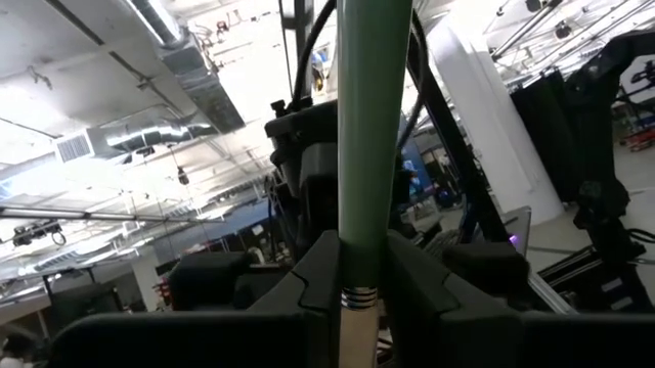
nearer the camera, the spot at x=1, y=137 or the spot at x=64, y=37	the spot at x=64, y=37
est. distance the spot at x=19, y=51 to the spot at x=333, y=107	3.24 m
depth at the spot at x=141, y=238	4.64 m
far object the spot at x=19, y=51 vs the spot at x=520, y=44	the spot at x=520, y=44
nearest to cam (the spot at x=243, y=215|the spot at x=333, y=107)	the spot at x=333, y=107
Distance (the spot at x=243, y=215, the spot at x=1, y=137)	2.67 m
